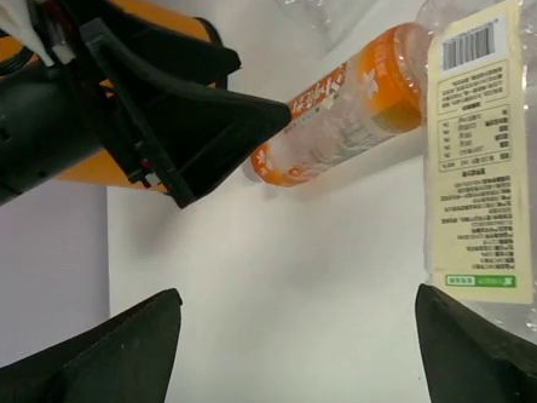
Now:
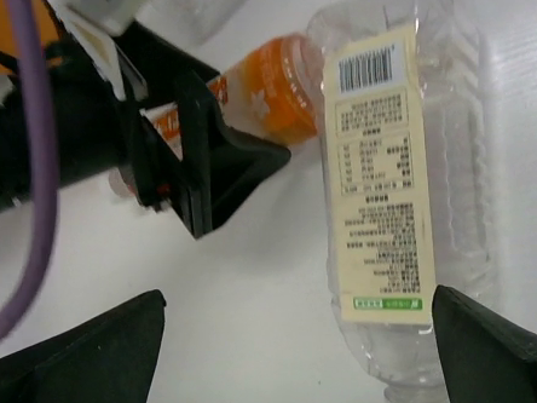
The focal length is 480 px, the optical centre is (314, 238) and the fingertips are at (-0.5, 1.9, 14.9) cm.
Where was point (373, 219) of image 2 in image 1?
[468, 194]
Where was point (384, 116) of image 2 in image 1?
[484, 89]
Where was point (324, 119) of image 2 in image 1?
[427, 97]
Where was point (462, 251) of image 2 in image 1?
out of view
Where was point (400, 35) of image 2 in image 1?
[504, 8]
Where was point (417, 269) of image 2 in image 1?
[512, 244]
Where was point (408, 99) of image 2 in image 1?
[509, 71]
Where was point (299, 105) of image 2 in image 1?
[406, 85]
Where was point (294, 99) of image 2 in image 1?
[401, 79]
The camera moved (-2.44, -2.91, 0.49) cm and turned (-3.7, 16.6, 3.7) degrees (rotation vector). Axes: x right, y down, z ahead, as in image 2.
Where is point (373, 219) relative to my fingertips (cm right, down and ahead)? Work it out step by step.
Match in image 1: (468, 194)
Lens distortion: small
With the camera's turn undone = (468, 194) rotated by (3.7, -16.6, -3.7) degrees = (321, 160)
Shift in y = 160 - 219 = -59 px
Pixels from centre = 160 - 238 = -78 px
Depth = (focal length * move down - pixels from centre * move ahead) / shift = (480 * (-2.91) - (-78) * 0.49) / (-59) = (-1396.8 - (-38.22)) / (-59) = -1358.58 / (-59) = 23.0 cm
Right of the camera = (x - centre x) * depth / focal length = (373 - 314) * 23.0 / 480 = 2.8 cm
Down from the camera = (y - centre y) * depth / focal length = (219 - 238) * 23.0 / 480 = -0.9 cm
Offset = (right, down, depth) - fingertips = (2.8, -0.9, 23.0) - (-0.5, 1.9, 14.9) = (3.3, -2.8, 8.1) cm
Between the fingers? no
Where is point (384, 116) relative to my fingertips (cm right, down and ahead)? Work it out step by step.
Match in image 1: (484, 89)
Lens distortion: small
With the camera's turn undone = (484, 89) rotated by (3.7, -16.6, -3.7) degrees = (330, 57)
Shift in y = 57 - 116 = -59 px
Pixels from centre = 57 - 238 = -181 px
Depth = (focal length * move down - pixels from centre * move ahead) / shift = (480 * (-2.91) - (-181) * 0.49) / (-59) = (-1396.8 - (-88.69)) / (-59) = -1308.11 / (-59) = 22.2 cm
Right of the camera = (x - centre x) * depth / focal length = (384 - 314) * 22.2 / 480 = 3.2 cm
Down from the camera = (y - centre y) * depth / focal length = (116 - 238) * 22.2 / 480 = -5.6 cm
Offset = (right, down, depth) - fingertips = (3.2, -5.6, 22.2) - (-0.5, 1.9, 14.9) = (3.7, -7.5, 7.3) cm
Between the fingers? no
